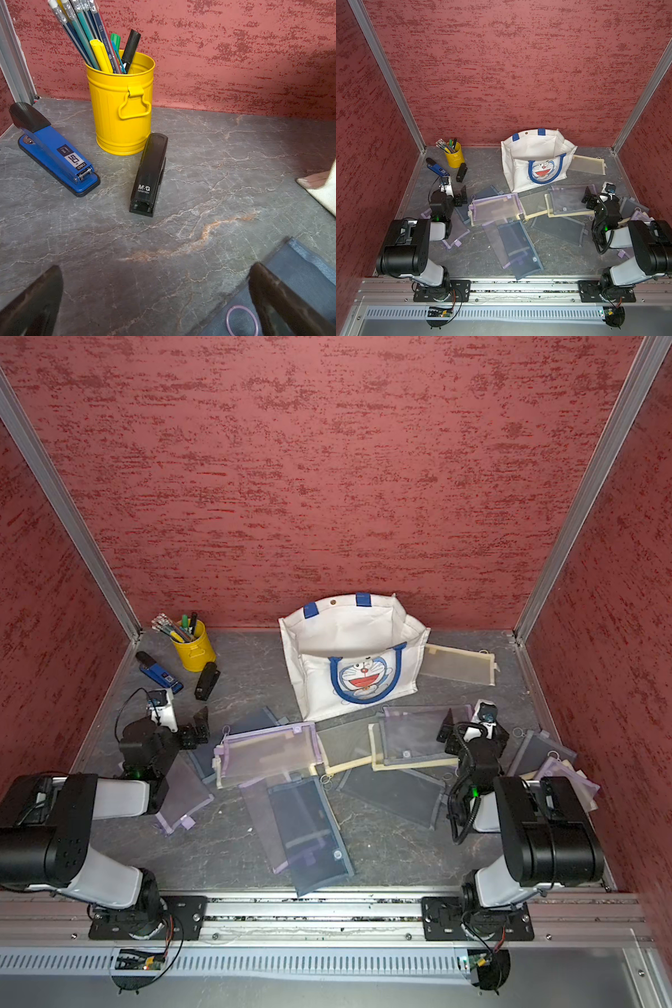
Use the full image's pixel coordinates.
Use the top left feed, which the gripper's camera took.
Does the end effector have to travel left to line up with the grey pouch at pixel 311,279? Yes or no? No.
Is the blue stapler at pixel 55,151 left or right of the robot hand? The blue stapler at pixel 55,151? left.
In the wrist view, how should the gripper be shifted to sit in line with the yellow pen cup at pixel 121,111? Just 4.4 cm to the left and 3.8 cm up.
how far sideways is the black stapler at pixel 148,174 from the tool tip About 0.9 cm to the left.
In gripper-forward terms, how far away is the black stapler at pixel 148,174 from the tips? 12.9 cm from the fingertips.
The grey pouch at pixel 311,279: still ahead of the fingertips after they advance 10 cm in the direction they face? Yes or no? No.
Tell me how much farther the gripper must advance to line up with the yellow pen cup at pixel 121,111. Still 18.7 cm.
